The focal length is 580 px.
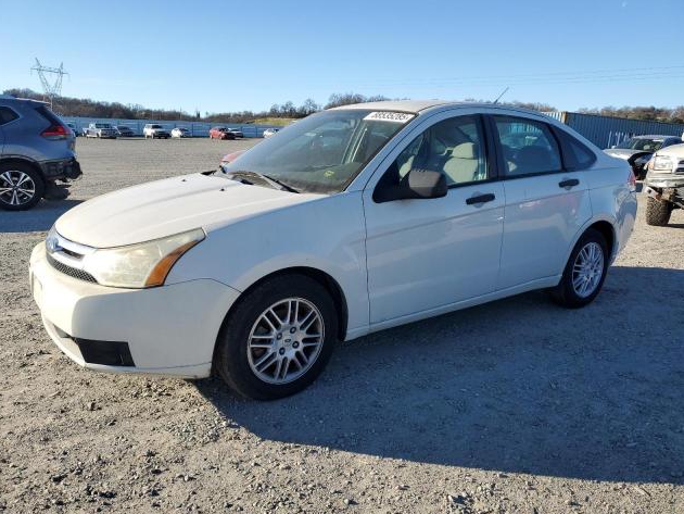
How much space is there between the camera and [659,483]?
2742 mm

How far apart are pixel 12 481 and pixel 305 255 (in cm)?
173

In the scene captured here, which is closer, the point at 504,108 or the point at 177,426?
the point at 177,426

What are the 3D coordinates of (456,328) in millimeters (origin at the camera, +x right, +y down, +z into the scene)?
(900, 563, 4582)

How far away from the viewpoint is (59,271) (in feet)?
10.5

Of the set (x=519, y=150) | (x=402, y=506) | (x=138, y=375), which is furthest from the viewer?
(x=519, y=150)

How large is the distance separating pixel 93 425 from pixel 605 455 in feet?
8.66

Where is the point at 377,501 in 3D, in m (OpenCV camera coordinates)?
(0.15, 1.07, 2.55)

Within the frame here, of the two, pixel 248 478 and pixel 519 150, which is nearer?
pixel 248 478

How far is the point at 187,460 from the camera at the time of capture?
2.80 metres

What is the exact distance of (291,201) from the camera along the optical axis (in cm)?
336

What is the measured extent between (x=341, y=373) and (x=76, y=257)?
1.73 metres

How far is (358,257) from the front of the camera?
3.47m

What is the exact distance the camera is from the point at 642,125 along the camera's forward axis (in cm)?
3931

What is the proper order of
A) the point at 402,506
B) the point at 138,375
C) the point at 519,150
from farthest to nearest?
the point at 519,150 → the point at 138,375 → the point at 402,506

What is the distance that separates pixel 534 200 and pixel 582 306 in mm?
1368

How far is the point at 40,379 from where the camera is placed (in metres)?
3.55

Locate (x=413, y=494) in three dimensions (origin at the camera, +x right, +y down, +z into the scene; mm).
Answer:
(317, 1061, 2601)

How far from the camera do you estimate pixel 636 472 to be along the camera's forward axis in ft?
9.26

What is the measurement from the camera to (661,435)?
3153 mm

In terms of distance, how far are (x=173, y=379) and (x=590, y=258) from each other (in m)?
3.63

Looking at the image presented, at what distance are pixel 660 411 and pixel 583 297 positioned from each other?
1.85 m

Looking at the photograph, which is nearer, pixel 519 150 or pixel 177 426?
pixel 177 426
